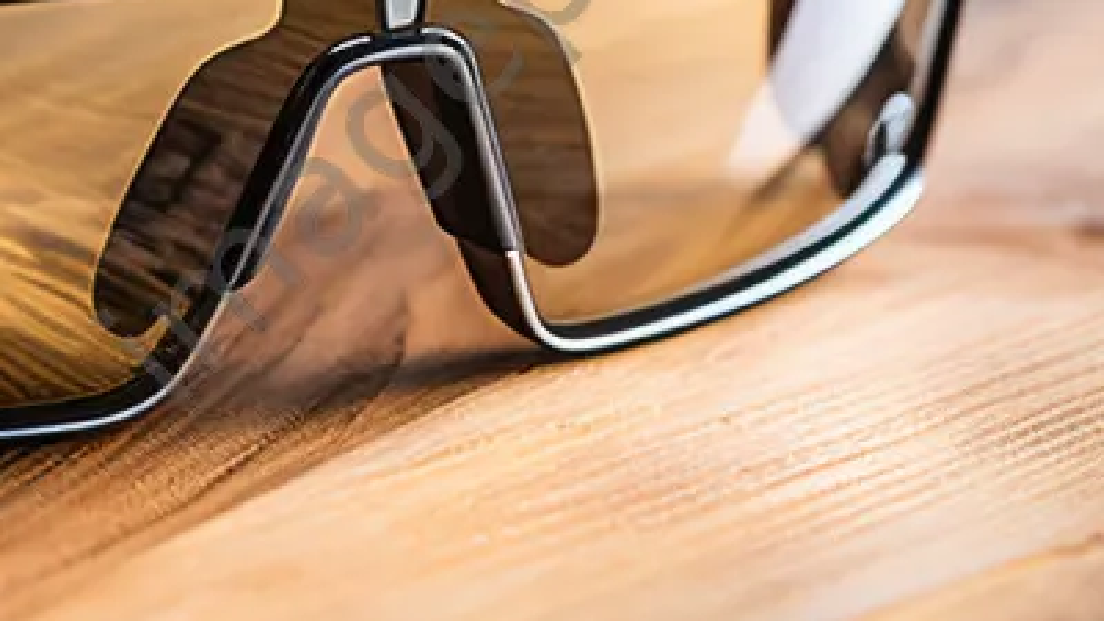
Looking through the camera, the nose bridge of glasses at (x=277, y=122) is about 34.7 cm away.
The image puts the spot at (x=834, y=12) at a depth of 38.0 cm.
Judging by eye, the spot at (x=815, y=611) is 31.7 cm from the camera.
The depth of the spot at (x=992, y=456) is 34.4 cm.
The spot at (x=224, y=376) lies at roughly 35.8 cm from the camera.
